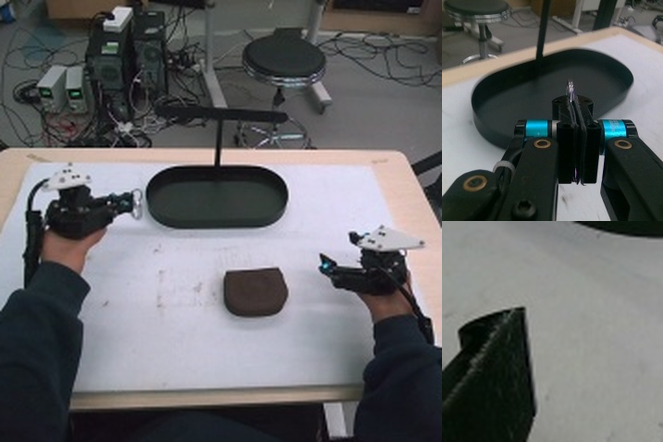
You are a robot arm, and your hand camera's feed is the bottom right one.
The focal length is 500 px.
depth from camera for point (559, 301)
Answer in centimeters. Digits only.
21.9
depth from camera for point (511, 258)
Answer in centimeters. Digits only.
23.8
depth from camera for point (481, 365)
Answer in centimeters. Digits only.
9.1
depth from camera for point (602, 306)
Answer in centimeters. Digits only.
21.7
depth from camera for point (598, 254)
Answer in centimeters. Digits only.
24.1
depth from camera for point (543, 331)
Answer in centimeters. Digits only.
20.7
